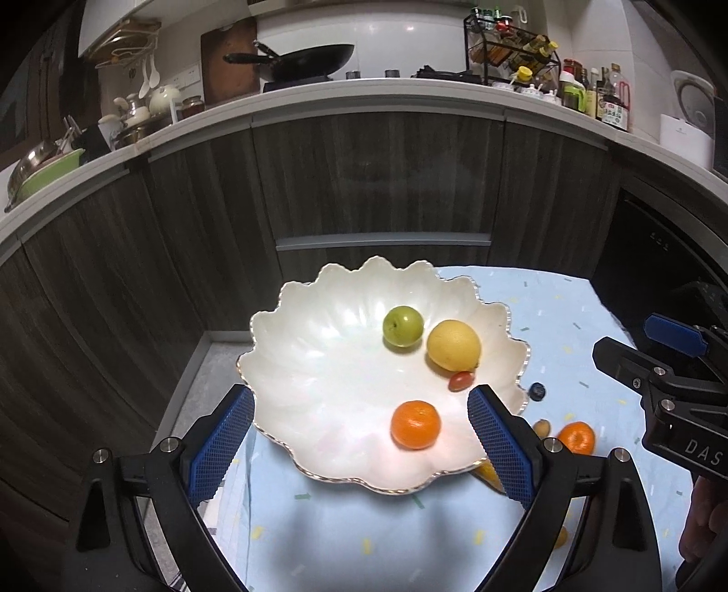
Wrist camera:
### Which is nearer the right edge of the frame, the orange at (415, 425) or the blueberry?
The blueberry

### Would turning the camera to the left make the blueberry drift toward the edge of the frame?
Yes

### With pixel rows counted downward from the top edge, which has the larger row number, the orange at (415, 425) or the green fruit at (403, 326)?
The orange

